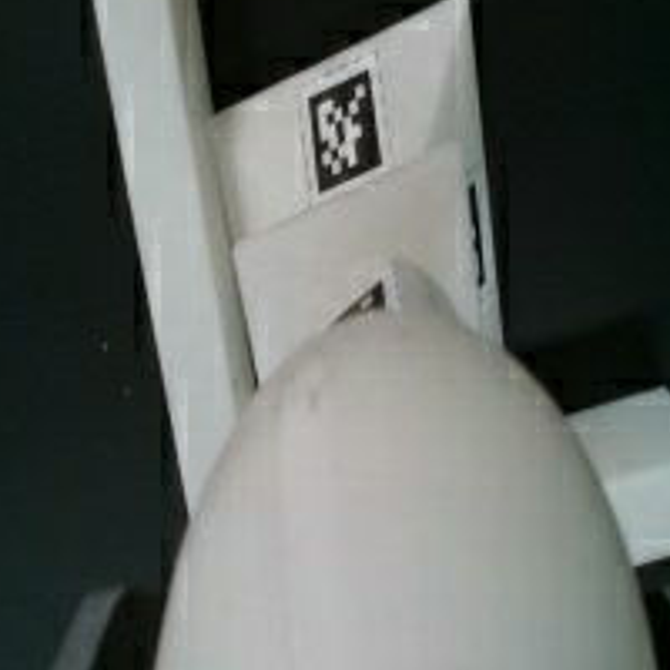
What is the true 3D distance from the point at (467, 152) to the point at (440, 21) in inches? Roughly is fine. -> 1 inch
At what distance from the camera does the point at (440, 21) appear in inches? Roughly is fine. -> 7 inches
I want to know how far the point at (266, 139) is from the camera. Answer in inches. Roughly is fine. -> 7 inches
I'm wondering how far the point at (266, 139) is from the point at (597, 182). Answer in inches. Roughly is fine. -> 5 inches
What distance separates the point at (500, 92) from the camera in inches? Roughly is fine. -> 7 inches
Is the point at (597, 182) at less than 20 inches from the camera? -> yes
